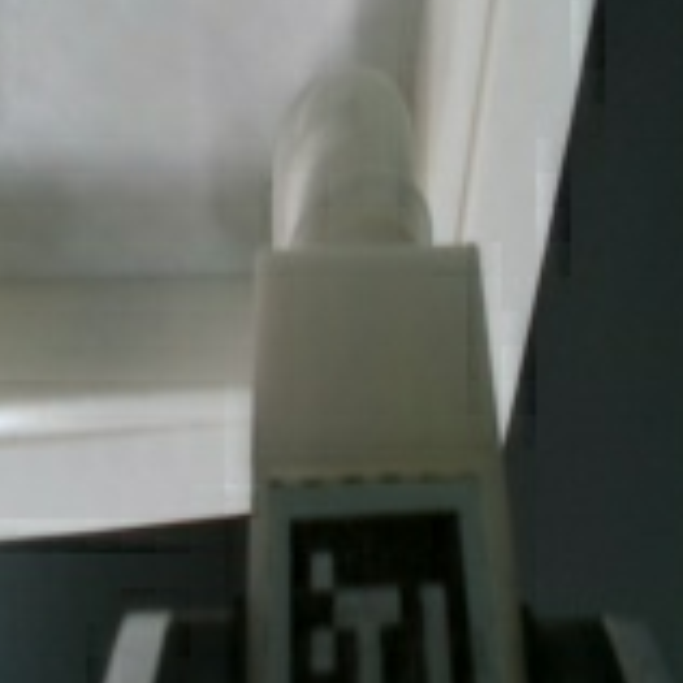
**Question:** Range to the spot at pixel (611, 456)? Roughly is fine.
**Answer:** 24 cm

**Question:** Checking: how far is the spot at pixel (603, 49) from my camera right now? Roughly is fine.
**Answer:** 18 cm

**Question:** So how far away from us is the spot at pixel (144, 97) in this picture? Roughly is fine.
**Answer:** 16 cm

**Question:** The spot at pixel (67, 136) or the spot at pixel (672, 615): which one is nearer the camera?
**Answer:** The spot at pixel (67, 136)

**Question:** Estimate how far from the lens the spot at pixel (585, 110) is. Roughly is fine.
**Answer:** 18 cm

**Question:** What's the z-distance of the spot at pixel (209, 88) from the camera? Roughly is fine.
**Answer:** 16 cm

